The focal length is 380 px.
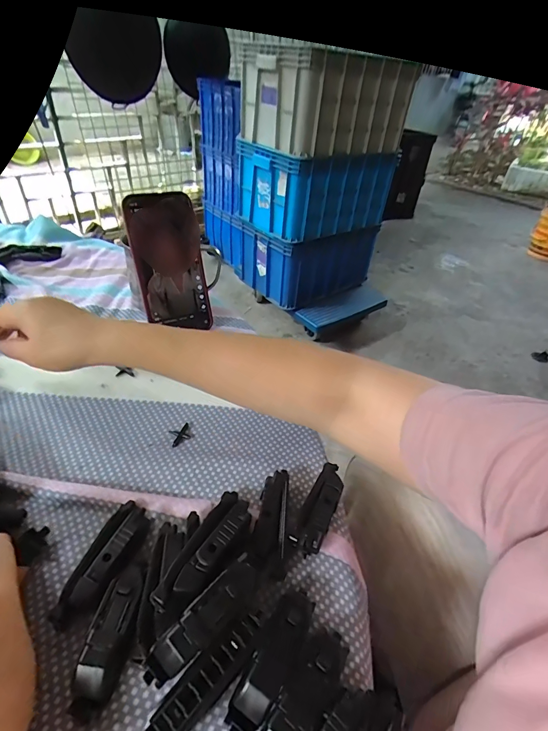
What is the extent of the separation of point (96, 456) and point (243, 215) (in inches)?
66.85

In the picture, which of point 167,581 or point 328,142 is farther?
point 328,142

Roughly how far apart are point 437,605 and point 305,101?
1531 millimetres

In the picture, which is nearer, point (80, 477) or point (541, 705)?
point (541, 705)

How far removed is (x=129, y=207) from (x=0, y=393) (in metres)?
0.231

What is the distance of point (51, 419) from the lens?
0.355 metres

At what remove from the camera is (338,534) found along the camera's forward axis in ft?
0.956

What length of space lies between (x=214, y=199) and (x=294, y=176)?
1245mm

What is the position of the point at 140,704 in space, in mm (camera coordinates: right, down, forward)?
(-73, 184, 208)

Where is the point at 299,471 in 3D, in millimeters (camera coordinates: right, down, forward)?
(22, 91, 329)

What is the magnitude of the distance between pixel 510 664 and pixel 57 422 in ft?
1.237

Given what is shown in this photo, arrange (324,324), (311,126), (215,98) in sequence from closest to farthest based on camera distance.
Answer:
(311,126)
(324,324)
(215,98)

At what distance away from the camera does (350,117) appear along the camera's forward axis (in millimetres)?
1500

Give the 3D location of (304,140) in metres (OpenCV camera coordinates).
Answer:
(0.113, -0.843, 1.432)

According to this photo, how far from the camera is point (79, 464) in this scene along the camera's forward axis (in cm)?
31.8

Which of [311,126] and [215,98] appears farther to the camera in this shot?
[215,98]

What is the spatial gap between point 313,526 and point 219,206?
2.557 metres

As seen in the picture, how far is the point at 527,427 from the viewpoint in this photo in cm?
21.8

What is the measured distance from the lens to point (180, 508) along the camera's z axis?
29.0 centimetres

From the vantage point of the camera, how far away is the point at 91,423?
35.3cm

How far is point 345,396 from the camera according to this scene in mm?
303

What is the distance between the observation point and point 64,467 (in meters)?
0.316

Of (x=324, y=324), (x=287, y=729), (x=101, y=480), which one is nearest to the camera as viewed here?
(x=287, y=729)
